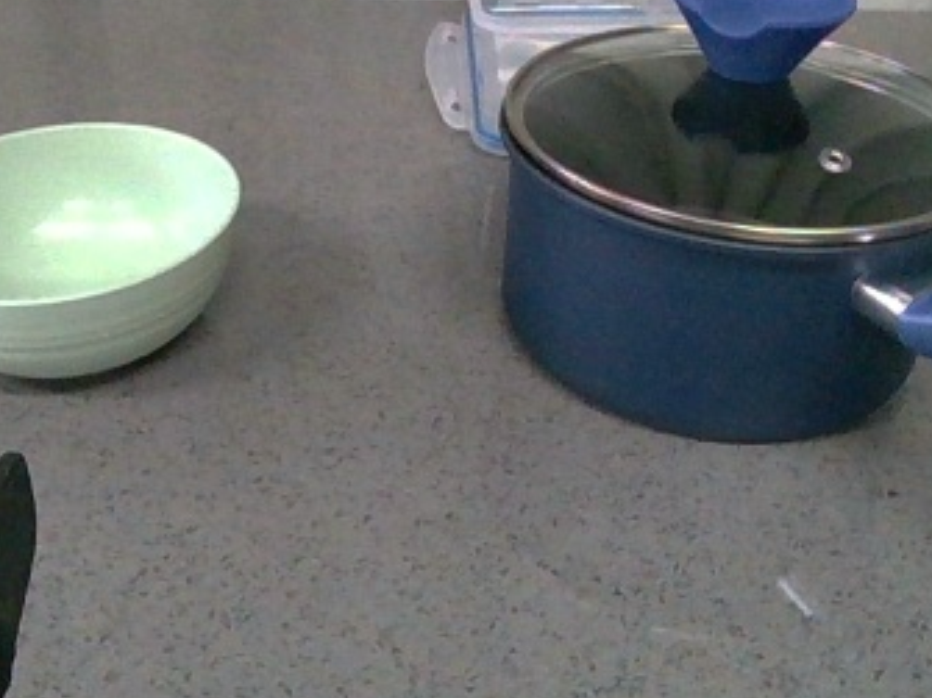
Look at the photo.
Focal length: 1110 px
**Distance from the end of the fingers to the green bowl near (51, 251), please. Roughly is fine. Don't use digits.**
Three hundred ninety-four millimetres.

